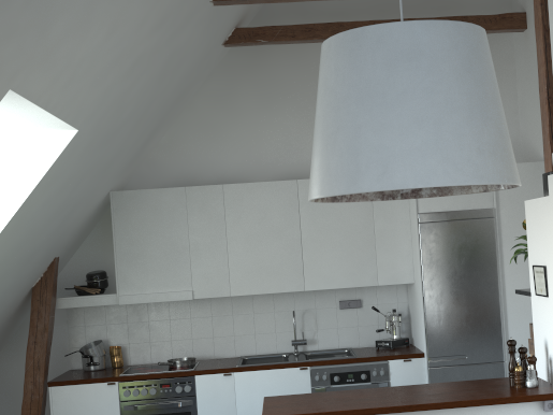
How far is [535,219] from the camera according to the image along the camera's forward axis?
555 cm

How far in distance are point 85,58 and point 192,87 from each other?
3.00 m

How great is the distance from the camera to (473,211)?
24.3 ft

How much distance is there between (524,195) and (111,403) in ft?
11.9

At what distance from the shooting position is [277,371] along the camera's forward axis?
7391 millimetres

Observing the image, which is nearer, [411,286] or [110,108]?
[110,108]

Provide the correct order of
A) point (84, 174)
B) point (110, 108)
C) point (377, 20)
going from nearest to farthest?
1. point (110, 108)
2. point (84, 174)
3. point (377, 20)

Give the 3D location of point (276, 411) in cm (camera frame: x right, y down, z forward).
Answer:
(0, 112, 522)

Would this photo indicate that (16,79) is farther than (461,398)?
No

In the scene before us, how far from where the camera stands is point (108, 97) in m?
5.86

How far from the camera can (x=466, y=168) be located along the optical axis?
2.80 meters

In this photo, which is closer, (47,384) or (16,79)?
(16,79)

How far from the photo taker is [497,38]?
8.26 metres

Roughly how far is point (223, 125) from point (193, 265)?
1.29 meters

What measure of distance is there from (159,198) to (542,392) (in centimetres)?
373

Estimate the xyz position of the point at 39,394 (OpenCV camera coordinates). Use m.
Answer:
(-1.84, 1.45, 7.52)

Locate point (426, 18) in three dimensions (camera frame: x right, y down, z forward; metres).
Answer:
(1.24, -1.55, 7.82)

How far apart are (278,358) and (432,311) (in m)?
1.47

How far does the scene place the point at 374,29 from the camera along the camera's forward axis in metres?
2.89

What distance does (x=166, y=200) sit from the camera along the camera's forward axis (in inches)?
305

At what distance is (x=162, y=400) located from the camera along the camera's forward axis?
24.2ft

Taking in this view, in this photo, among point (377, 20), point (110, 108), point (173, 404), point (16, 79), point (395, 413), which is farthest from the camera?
point (377, 20)

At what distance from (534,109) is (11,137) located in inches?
165
